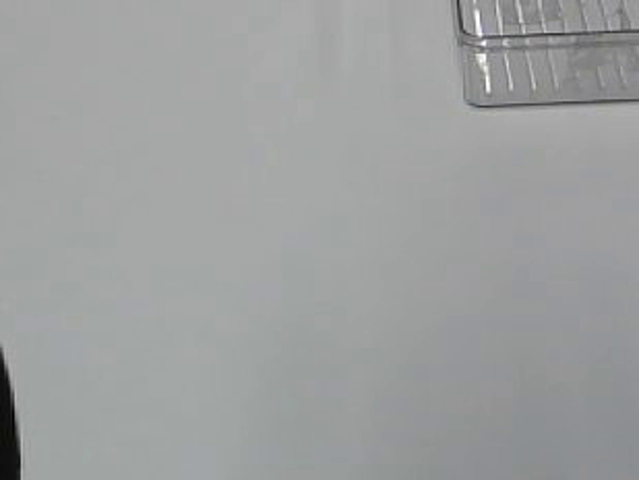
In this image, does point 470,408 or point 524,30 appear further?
point 524,30

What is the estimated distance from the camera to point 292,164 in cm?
45.9

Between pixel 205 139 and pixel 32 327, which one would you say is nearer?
pixel 32 327

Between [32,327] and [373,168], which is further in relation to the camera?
[373,168]

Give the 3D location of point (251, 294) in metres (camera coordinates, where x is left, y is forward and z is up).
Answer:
(0.027, 0.421, -0.022)

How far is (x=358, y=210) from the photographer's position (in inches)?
17.40

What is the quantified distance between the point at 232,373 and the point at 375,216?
9.1 centimetres

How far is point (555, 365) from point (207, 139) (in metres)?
0.186

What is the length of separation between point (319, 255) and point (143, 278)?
0.235 ft

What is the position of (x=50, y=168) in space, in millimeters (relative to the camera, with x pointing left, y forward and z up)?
(119, 466, 32)

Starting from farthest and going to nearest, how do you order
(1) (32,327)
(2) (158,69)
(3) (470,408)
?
(2) (158,69) > (1) (32,327) > (3) (470,408)

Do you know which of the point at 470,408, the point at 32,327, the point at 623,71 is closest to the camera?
the point at 470,408

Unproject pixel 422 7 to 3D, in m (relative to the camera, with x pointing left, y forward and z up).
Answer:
(-0.053, 0.514, 0.119)

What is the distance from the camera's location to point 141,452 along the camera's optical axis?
1.267 ft

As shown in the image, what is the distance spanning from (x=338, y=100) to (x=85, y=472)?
19.8cm

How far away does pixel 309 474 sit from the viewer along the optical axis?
1.234ft

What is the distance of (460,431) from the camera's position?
0.381 m

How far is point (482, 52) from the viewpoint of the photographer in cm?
43.6

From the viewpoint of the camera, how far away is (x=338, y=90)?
48.3cm

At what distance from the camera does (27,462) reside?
38.7 centimetres

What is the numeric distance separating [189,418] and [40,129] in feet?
0.543

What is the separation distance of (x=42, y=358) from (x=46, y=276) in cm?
3.8

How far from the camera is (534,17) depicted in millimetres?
505
